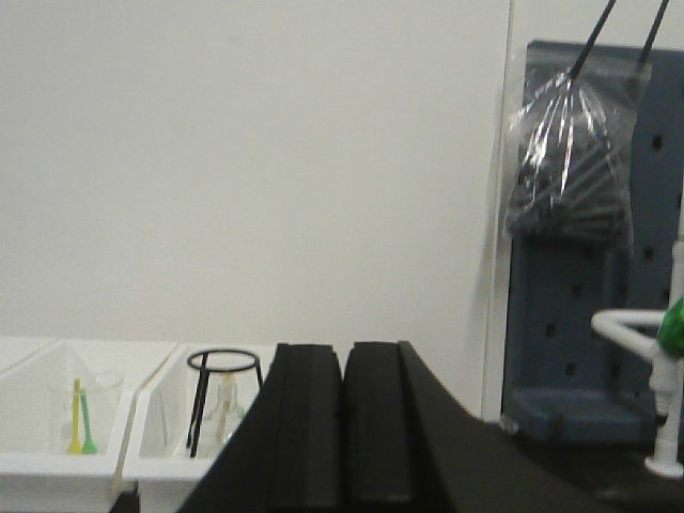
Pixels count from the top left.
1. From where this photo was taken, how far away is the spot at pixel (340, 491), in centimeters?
7.1 centimeters
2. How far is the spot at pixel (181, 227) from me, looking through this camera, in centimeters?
77.5 centimeters
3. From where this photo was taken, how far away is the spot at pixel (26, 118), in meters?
0.754 meters
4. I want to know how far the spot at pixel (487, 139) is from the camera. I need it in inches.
31.2 inches
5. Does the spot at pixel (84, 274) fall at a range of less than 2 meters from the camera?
yes
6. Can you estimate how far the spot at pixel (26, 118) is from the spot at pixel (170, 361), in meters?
0.417 meters
